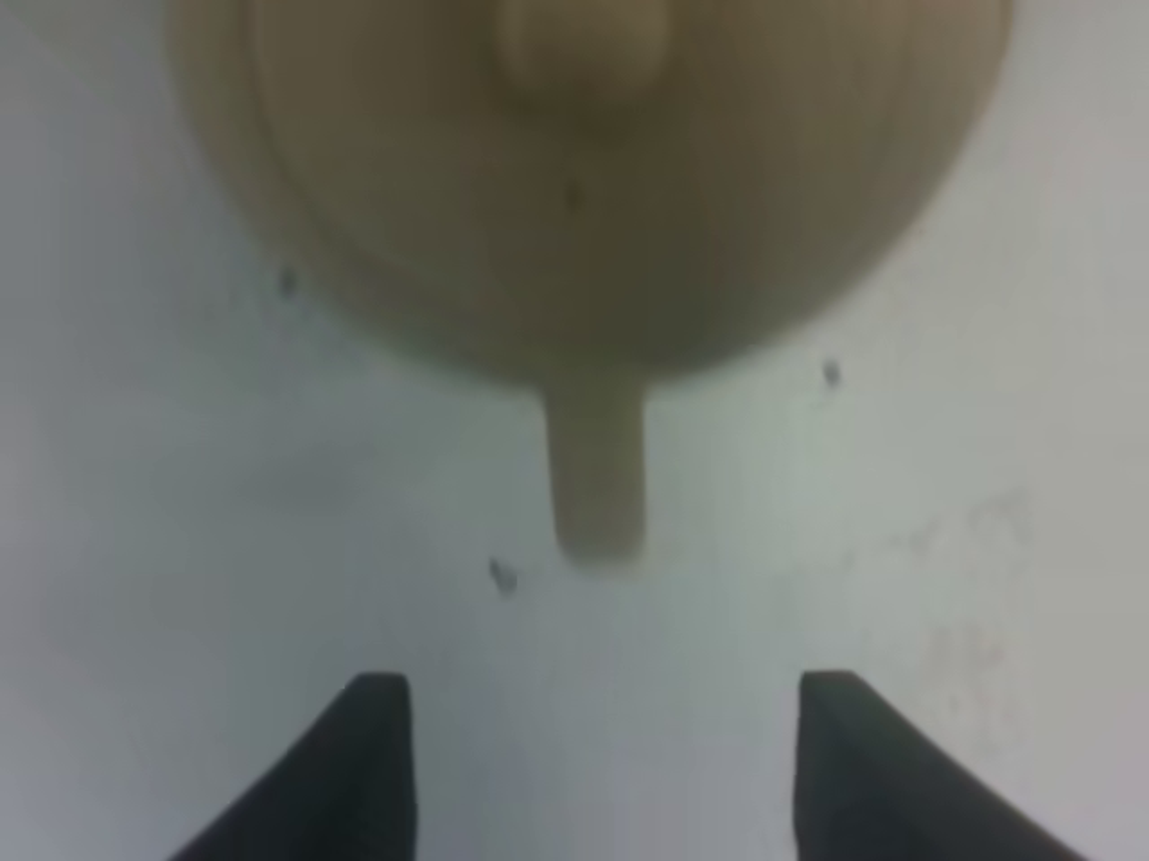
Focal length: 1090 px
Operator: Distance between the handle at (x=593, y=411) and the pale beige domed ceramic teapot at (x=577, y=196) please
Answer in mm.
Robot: 35
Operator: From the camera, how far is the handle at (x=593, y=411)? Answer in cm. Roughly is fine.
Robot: 18
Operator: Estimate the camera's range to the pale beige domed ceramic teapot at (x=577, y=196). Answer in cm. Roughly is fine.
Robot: 16
